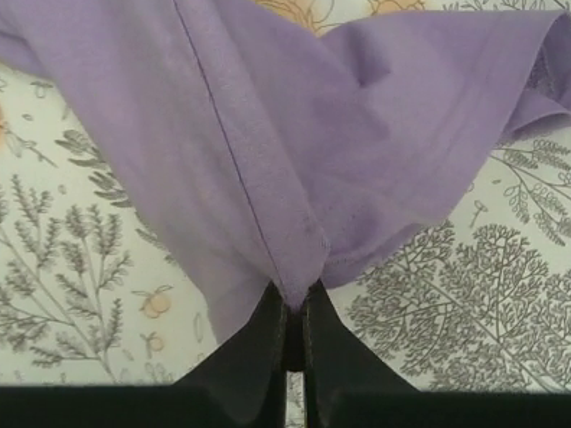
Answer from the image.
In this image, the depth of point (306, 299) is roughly one hundred twenty-seven millimetres.
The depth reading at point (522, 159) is two hundred thirty millimetres.
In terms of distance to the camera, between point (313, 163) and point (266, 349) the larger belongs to point (313, 163).
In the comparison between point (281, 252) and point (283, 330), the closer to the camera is point (283, 330).
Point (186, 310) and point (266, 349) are one hundred seventy-four millimetres apart.
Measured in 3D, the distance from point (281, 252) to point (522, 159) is one hundred twenty-five millimetres.
